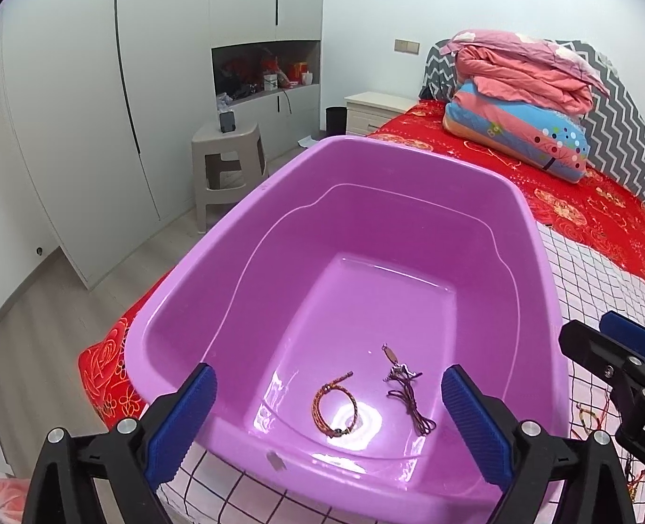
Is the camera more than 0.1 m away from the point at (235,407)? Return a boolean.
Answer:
True
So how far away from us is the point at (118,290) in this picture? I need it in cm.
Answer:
107.8 cm.
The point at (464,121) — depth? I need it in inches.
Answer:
35.9 in.
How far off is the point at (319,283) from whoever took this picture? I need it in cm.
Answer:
40.5 cm.
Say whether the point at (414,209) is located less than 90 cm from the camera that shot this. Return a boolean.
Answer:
True
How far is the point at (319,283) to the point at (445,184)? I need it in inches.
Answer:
8.5 in.
